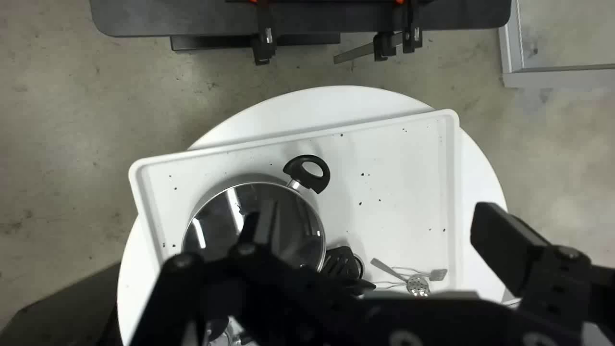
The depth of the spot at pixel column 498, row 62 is 6 feet.
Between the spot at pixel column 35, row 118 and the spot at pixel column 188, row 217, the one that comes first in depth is the spot at pixel column 188, row 217.
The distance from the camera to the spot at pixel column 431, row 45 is 5 feet.
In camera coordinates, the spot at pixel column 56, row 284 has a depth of 5 feet.
